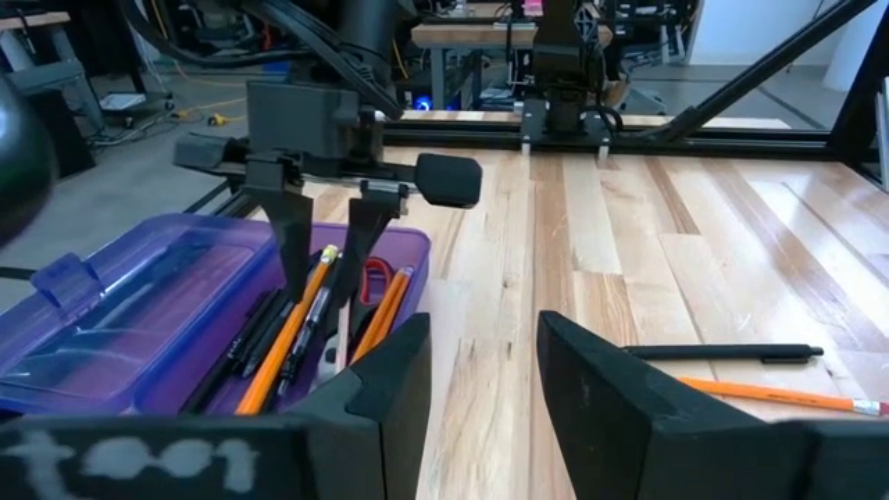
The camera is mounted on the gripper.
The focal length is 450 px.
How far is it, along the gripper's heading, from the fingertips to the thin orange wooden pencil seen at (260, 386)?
13.6 cm
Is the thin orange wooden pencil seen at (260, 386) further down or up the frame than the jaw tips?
down
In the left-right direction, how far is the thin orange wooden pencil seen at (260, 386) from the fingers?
left by 12.7 cm
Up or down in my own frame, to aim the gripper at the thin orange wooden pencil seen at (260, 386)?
down
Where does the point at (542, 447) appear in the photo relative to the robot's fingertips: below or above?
below
